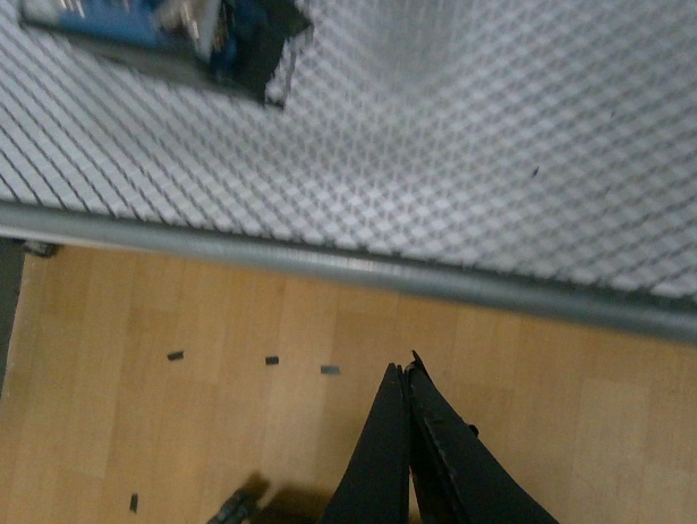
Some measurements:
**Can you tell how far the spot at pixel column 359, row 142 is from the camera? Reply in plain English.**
I'd say 17.7 cm.

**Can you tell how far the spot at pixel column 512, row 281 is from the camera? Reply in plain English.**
I'd say 16.3 cm.

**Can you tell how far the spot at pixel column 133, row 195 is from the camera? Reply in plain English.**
I'd say 19.2 cm.

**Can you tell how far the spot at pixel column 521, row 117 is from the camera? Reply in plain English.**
I'd say 16.7 cm.

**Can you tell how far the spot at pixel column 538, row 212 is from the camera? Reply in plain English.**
I'd say 16.4 cm.

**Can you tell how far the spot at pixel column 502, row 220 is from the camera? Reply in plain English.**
I'd say 16.7 cm.

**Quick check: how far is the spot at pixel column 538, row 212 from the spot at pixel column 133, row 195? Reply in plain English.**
roughly 16.4 cm

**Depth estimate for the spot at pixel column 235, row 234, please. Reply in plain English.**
It's about 17.9 cm away.

